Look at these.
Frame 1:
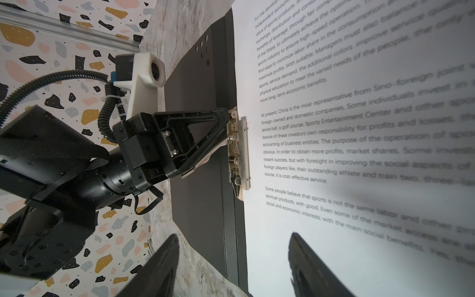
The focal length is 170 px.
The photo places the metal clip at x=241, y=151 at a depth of 0.181 m.
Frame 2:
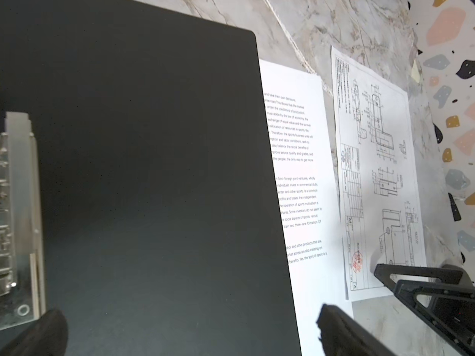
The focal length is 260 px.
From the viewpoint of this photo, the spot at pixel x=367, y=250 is 0.347 m away.
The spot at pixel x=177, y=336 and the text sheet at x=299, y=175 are 0.187 m apart.
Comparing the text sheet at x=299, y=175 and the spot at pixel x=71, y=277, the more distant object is the text sheet at x=299, y=175.
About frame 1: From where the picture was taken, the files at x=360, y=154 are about 0.099 m away.
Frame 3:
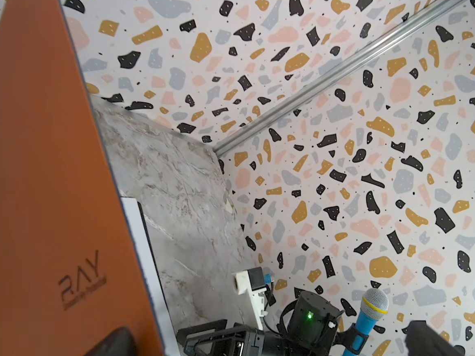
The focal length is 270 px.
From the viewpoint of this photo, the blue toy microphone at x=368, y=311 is 0.502 m away.
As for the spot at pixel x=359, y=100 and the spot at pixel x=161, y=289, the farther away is the spot at pixel x=359, y=100.
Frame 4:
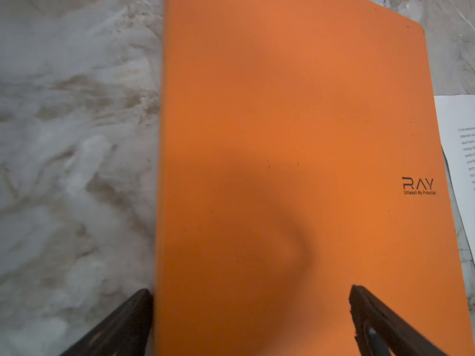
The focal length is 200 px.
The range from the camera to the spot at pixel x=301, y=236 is 0.112 m.
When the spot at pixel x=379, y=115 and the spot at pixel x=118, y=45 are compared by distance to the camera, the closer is the spot at pixel x=118, y=45.
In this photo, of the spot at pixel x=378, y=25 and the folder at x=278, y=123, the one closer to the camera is the folder at x=278, y=123.
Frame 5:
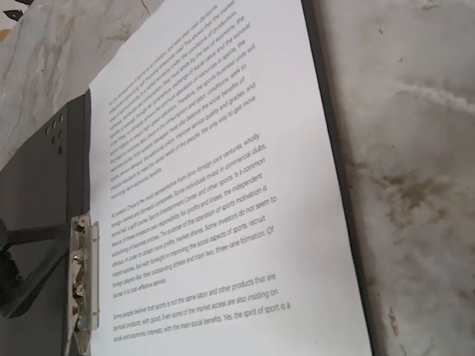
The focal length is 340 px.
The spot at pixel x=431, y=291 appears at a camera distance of 0.104 m.
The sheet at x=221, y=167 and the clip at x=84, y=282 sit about 0.150 m from each other.
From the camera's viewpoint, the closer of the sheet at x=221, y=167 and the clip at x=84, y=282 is the sheet.
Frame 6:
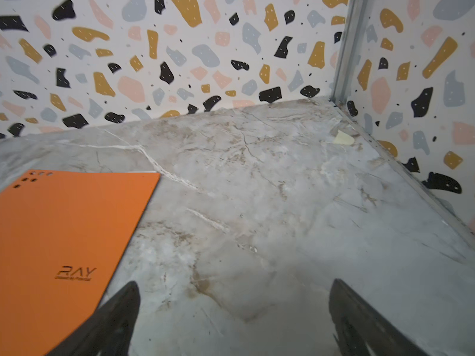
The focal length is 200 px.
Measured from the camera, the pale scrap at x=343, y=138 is 0.346 m away.
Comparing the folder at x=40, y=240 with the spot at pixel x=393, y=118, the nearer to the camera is the folder at x=40, y=240.
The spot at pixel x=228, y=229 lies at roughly 0.239 m from the camera.
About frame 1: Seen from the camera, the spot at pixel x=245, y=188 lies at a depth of 0.180 m.
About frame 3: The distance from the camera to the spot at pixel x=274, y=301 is 0.770 m.
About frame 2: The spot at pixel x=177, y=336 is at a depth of 0.177 m.
